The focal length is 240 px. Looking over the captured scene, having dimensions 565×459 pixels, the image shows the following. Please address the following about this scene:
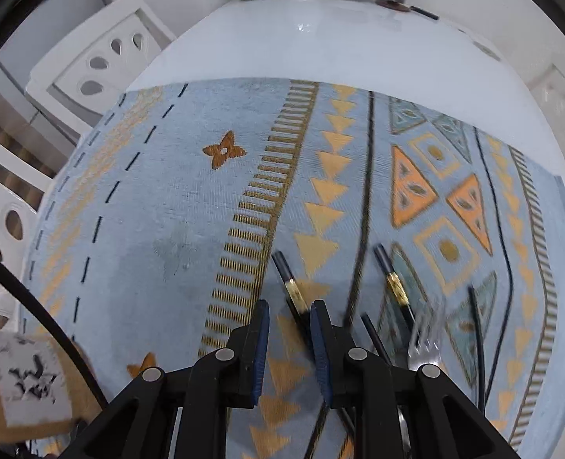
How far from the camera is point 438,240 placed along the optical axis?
0.15 m

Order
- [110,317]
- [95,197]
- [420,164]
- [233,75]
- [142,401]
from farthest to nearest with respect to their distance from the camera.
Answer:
[233,75] > [95,197] > [420,164] > [110,317] > [142,401]

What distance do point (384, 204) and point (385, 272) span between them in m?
0.05

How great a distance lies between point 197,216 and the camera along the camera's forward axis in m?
0.17

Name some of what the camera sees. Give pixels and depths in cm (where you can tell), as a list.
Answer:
- patterned blue cloth [165, 204]: 18.2 cm
- blurred fork [426, 338]: 12.1 cm
- white table [322, 40]
- cork-edged tile [24, 385]
- gold-banded black chopstick [288, 279]: 14.7 cm
- thin black utensil [480, 348]

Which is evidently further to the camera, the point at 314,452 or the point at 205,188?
the point at 205,188

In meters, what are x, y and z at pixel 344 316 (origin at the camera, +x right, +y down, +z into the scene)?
(0.038, 0.052, 0.136)

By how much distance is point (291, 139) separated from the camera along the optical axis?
198 millimetres

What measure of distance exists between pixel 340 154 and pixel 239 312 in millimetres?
143

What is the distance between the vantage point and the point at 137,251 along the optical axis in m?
0.17

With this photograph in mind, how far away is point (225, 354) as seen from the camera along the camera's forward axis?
72 mm

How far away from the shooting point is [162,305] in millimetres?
150

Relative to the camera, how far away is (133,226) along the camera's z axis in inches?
6.99

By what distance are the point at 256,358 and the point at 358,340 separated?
0.08 m

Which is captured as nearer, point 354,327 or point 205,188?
point 354,327

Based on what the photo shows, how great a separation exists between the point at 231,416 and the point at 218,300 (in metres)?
0.08

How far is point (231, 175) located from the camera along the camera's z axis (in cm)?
18.8

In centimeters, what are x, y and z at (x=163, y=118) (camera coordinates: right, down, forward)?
(-13.7, -13.0, 23.4)
